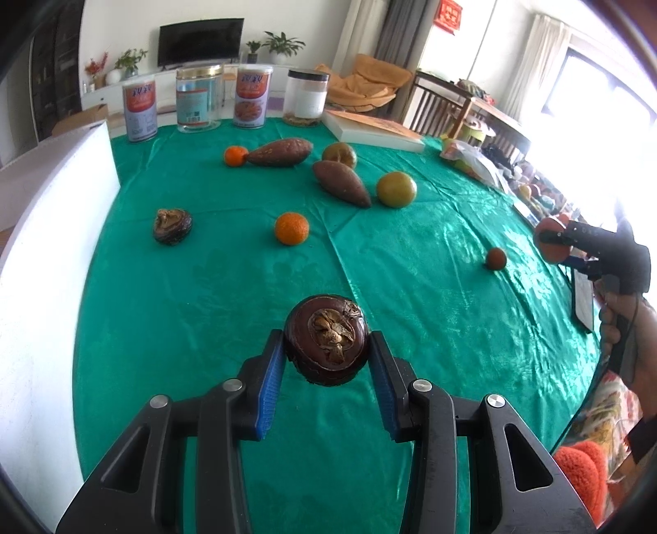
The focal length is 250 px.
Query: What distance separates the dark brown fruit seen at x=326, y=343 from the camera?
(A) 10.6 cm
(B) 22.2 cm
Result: (A)
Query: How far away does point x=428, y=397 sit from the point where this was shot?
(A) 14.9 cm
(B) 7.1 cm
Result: (B)
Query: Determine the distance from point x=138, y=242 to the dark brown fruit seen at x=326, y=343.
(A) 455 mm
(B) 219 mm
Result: (B)
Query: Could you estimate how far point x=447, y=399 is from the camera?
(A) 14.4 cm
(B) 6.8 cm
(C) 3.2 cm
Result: (B)
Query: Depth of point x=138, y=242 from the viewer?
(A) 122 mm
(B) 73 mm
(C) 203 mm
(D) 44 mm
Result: (C)
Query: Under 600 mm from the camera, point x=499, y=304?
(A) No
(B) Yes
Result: (B)
